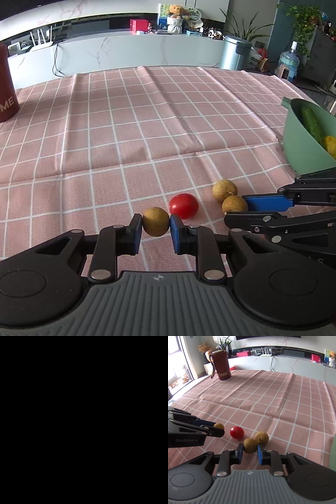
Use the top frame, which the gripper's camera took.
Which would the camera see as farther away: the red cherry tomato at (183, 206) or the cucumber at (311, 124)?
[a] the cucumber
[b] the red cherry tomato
[a] the cucumber
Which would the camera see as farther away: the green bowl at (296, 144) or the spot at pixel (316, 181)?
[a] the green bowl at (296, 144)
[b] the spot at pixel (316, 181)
[a] the green bowl at (296, 144)
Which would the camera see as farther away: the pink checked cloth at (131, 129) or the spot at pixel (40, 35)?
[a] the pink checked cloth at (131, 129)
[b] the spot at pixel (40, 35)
[b] the spot at pixel (40, 35)
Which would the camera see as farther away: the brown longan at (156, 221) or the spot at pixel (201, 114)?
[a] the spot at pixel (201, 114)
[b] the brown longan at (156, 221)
[a] the spot at pixel (201, 114)
